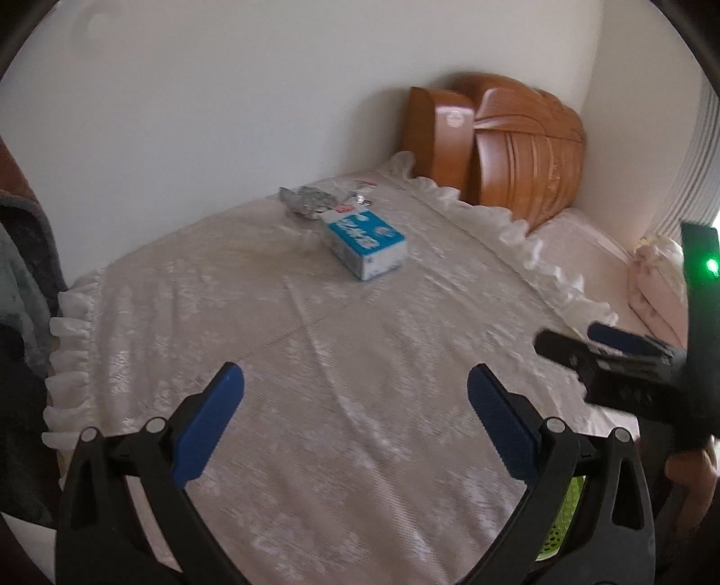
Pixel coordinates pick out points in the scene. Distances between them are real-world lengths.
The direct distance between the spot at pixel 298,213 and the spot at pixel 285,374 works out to 27 centimetres.
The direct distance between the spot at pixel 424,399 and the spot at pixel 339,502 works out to 12 centimetres.
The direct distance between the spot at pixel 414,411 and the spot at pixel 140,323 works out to 33 centimetres.
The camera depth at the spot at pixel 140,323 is 26 centimetres.
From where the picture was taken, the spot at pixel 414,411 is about 23 centimetres away.
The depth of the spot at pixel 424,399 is 24 centimetres.
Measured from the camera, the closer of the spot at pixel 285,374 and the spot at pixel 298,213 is the spot at pixel 285,374.
